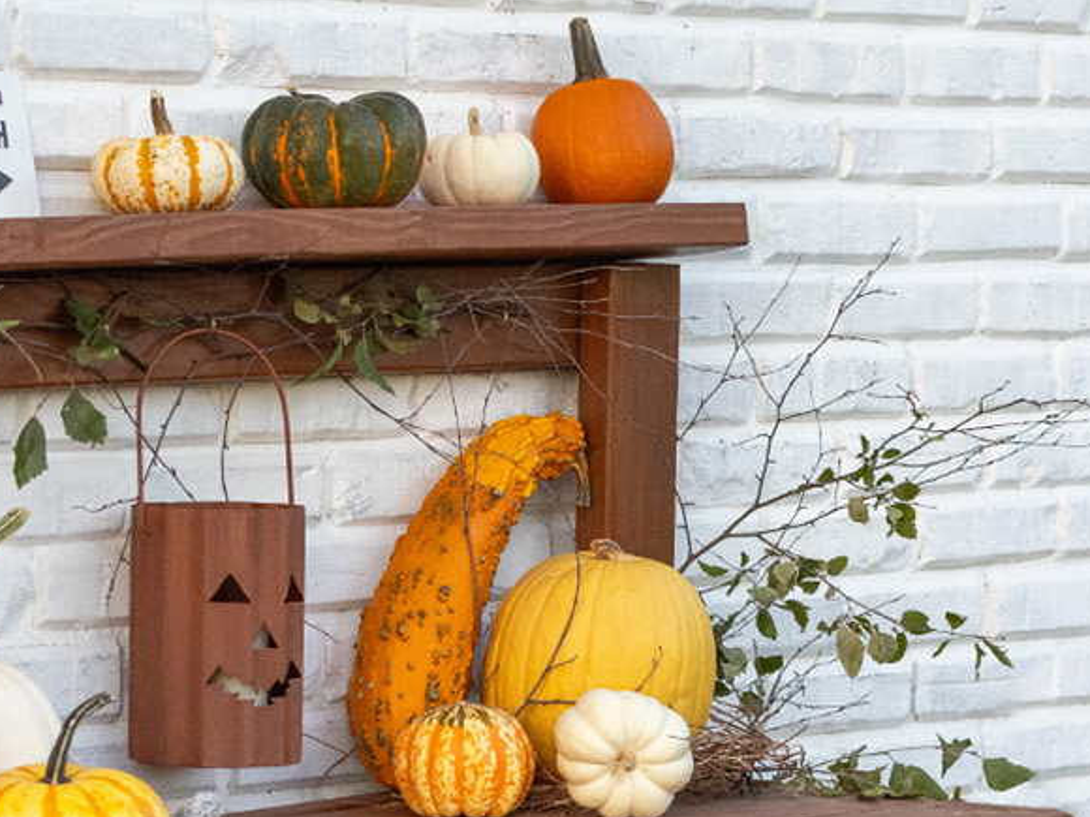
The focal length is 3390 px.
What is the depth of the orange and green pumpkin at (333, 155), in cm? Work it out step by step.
Edge pixels: (241, 146), (426, 146)
Physical size ≈ 16.3 cm
Size in pixels = 426 - 241 = 185 px
Distance from the camera = focal length · physical size / size in pixels = 3390 · 16.3 / 185 = 298.7 cm
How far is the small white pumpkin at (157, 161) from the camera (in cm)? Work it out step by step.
Edge pixels: (90, 170), (243, 170)
Physical size ≈ 13.1 cm
Size in pixels = 243 - 90 = 153 px
Distance from the camera = focal length · physical size / size in pixels = 3390 · 13.1 / 153 = 290.3 cm
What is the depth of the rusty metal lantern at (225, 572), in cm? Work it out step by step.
Edge pixels: (223, 328), (214, 765)
Physical size ≈ 37.8 cm
Size in pixels = √((223 - 214)² + (765 - 328)²) = 437 px
Distance from the camera = focal length · physical size / size in pixels = 3390 · 37.8 / 437 = 293.2 cm
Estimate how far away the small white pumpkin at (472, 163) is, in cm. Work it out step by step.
Edge pixels: (421, 166), (540, 165)
Physical size ≈ 11.0 cm
Size in pixels = √((540 - 421)² + (166 - 165)²) = 119 px
Distance from the camera = focal length · physical size / size in pixels = 3390 · 11.0 / 119 = 313.4 cm
